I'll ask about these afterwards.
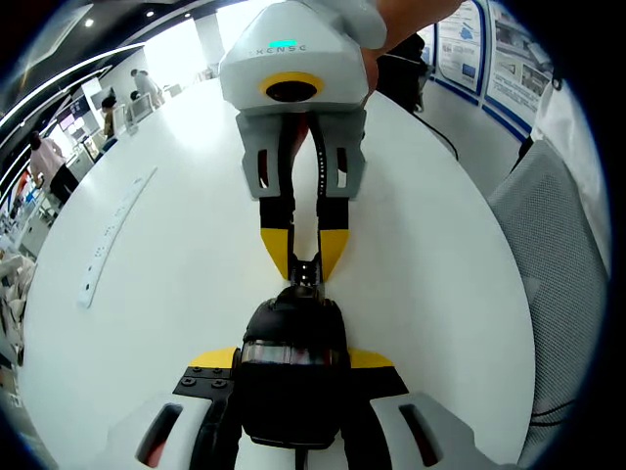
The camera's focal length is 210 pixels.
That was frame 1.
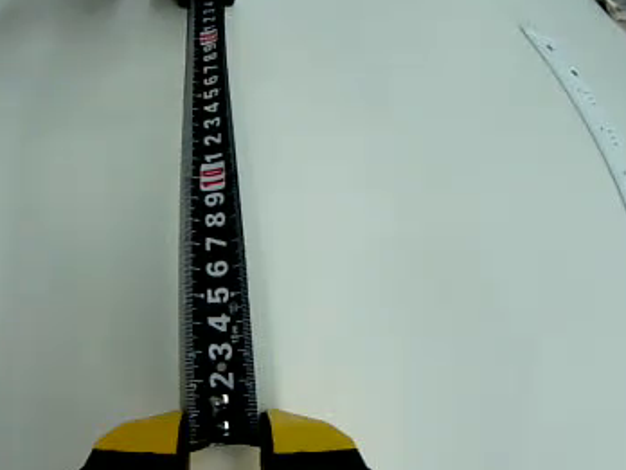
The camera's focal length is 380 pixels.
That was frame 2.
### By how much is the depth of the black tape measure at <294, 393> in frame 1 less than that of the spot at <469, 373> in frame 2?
8.9 centimetres.

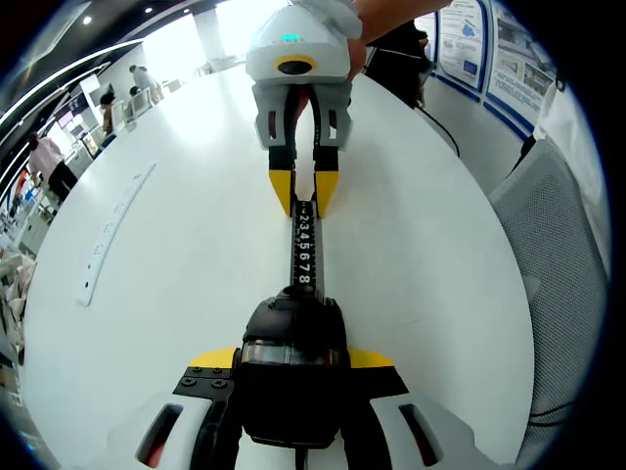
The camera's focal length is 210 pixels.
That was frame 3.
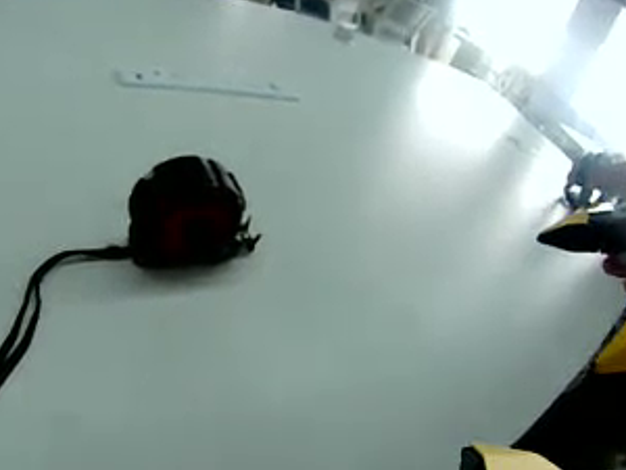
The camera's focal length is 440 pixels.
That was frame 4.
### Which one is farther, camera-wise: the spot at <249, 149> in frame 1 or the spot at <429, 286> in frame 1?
The spot at <429, 286> in frame 1.

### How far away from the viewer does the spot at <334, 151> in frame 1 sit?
Roughly 12.5 centimetres.

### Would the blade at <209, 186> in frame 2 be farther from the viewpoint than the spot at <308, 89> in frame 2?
No.

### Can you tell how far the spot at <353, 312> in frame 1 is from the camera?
Roughly 15.5 centimetres.

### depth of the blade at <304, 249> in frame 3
Roughly 17.7 centimetres.

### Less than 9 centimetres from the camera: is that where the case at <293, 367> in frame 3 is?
Yes.

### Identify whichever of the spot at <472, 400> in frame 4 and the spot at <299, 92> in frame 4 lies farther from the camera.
The spot at <299, 92> in frame 4.

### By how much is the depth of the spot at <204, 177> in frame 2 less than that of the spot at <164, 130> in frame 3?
28.1 centimetres.

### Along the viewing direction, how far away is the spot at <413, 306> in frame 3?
Roughly 15.0 centimetres.

